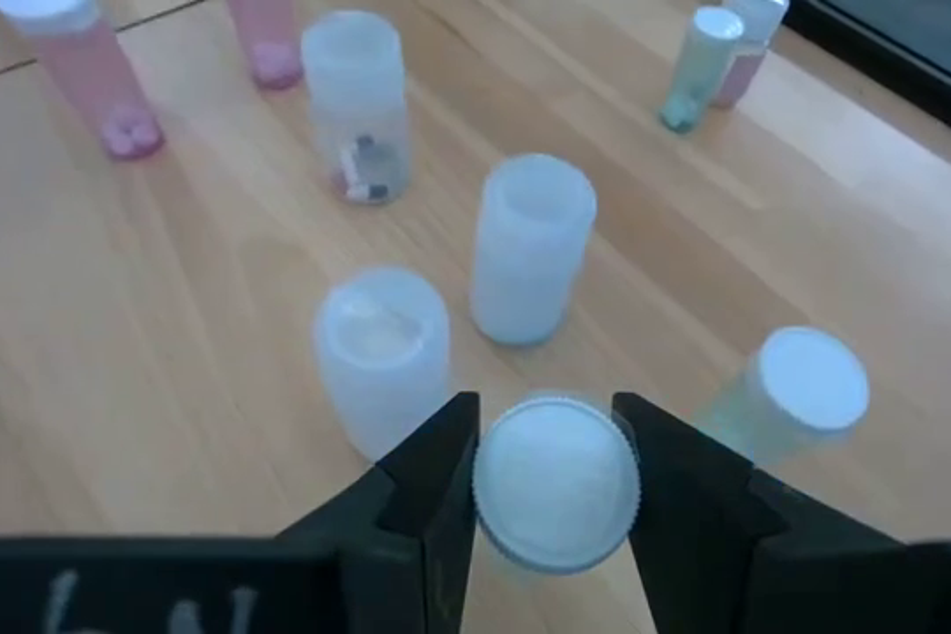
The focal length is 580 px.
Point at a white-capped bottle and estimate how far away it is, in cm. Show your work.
Position in the image: (552, 502)
Edges: (556, 395), (556, 573)
Size in the image = 573 - 395 = 178 px
Real size ≈ 2.6 cm
Depth = focal length · real size / size in the image = 580 · 2.6 / 178 = 8.5 cm
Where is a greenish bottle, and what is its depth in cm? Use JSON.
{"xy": [782, 397], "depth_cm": 13.0}
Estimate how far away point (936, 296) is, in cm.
27.7
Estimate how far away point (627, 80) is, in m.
0.34
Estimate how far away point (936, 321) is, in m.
0.27
